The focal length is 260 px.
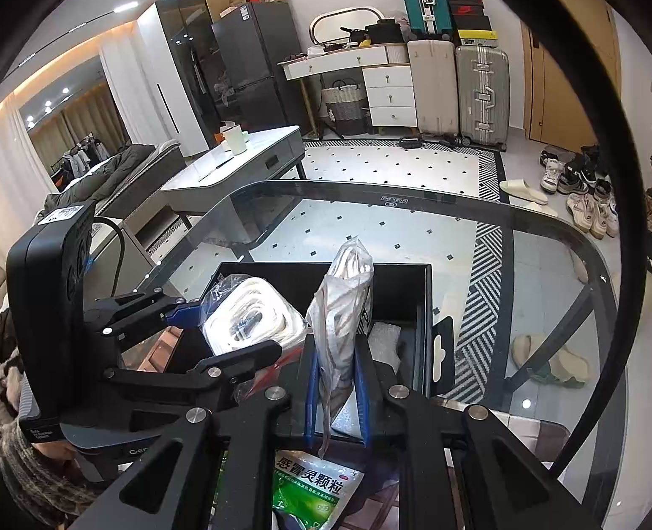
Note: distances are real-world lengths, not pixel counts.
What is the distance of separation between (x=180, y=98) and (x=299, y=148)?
2.328m

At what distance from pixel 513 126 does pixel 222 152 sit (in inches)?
84.32

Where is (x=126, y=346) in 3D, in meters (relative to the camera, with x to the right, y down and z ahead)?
(-0.136, 0.052, 0.130)

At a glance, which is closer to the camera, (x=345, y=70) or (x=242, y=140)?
(x=242, y=140)

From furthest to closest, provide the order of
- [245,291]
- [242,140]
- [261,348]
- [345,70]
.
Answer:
[345,70]
[242,140]
[245,291]
[261,348]

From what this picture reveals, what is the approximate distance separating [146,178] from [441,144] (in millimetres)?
2009

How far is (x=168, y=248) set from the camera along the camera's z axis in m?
1.352

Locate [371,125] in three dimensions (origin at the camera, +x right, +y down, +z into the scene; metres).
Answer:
(0.340, -1.086, 1.785)

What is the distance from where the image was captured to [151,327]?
0.150 m

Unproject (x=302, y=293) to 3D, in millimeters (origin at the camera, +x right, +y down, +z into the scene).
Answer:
(-22, 27, 243)

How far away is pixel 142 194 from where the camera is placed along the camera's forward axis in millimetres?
1397

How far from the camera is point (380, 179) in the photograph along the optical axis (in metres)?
1.277

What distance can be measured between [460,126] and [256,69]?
165.5cm

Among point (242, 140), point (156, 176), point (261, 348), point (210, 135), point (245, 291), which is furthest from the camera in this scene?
point (210, 135)

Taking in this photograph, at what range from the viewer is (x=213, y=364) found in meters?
0.122

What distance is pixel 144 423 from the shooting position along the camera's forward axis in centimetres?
8.1

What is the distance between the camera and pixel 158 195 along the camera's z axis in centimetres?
150.9

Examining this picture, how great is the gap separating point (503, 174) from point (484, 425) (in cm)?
151.2

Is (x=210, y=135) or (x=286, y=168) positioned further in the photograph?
(x=210, y=135)

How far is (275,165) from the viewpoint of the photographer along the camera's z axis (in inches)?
42.33

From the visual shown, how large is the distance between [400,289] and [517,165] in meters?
1.585

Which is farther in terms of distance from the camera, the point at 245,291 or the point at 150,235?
the point at 150,235

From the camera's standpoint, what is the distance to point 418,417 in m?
0.063
